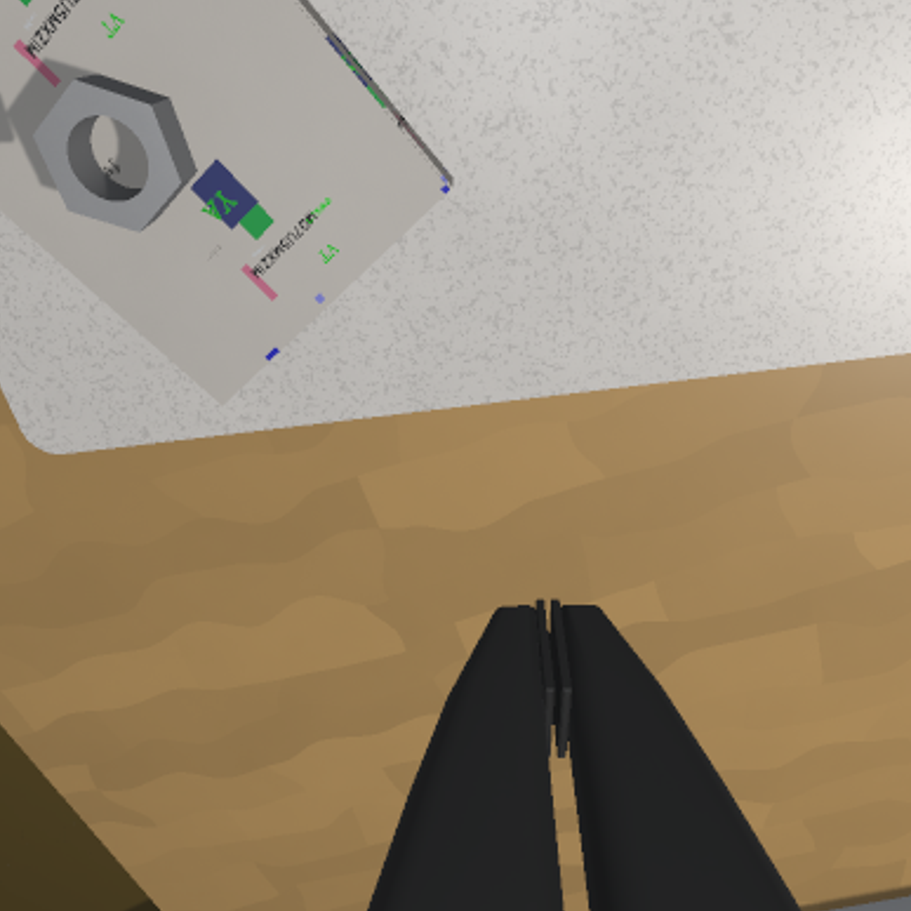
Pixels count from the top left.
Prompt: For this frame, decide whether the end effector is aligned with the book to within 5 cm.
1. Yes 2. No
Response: 2. No

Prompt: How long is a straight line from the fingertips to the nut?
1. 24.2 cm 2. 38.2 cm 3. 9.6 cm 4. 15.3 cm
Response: 1. 24.2 cm

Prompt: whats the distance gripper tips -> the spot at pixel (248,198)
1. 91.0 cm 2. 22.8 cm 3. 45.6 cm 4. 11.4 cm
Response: 2. 22.8 cm

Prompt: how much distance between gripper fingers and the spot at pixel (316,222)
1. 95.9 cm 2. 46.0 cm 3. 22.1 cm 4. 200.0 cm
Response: 3. 22.1 cm

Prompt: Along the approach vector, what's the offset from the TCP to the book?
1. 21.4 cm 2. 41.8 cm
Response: 1. 21.4 cm

